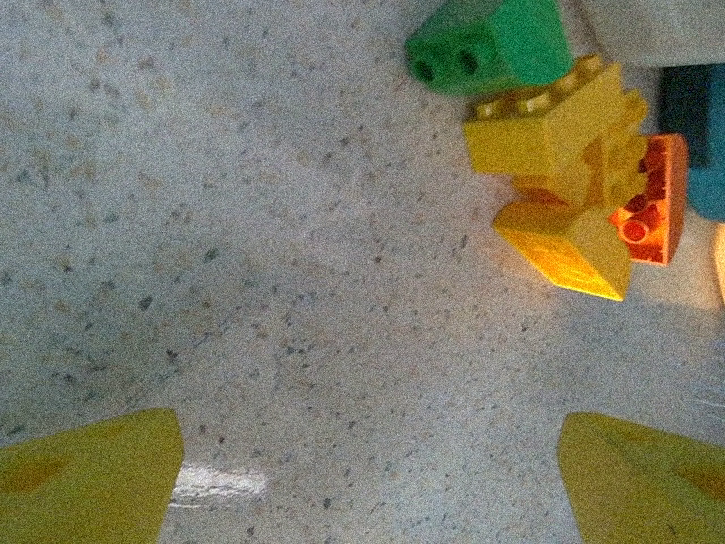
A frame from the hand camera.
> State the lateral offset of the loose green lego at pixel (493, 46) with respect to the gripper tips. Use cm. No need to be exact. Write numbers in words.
right: three centimetres
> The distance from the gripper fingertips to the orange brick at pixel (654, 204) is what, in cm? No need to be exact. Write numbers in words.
nineteen centimetres
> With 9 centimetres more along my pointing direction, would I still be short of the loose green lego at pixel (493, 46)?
nope
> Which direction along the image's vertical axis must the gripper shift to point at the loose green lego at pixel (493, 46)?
up
